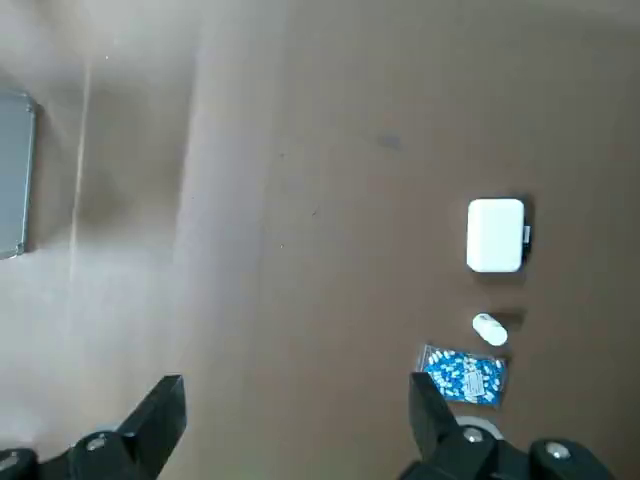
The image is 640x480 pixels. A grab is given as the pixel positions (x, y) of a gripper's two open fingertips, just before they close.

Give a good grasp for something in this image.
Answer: [[476, 340], [500, 316]]

